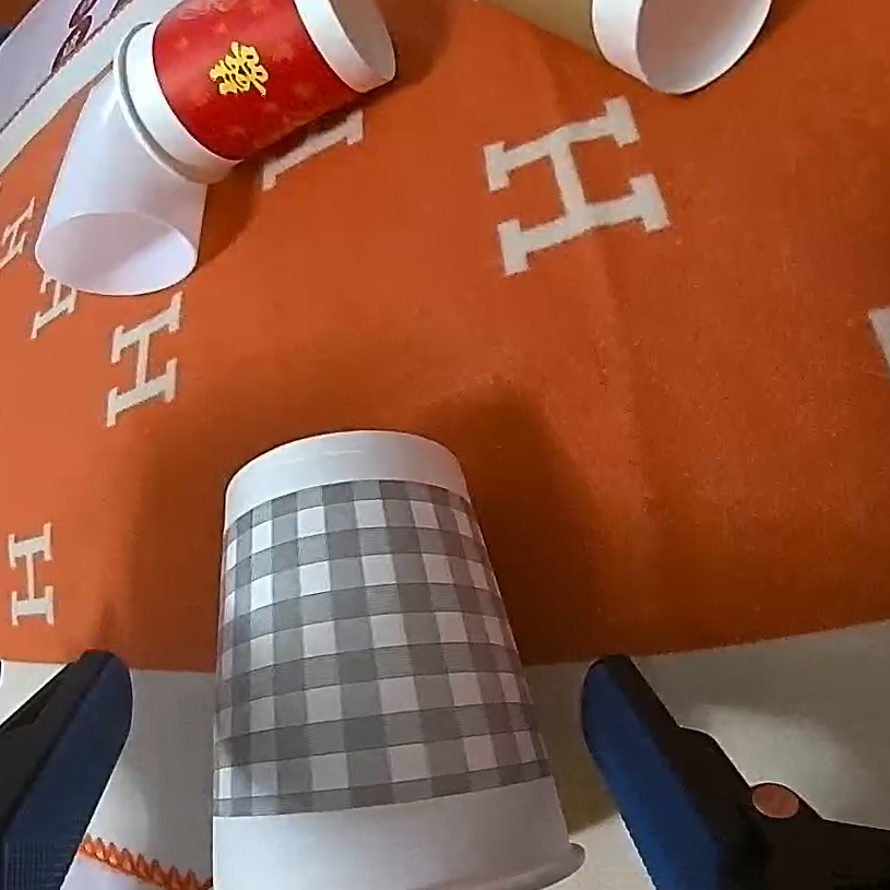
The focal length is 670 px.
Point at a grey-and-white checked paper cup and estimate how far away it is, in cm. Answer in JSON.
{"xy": [383, 784], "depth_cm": 9.4}
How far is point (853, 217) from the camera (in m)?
0.110
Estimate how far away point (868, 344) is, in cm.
10.7
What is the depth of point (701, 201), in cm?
13.3
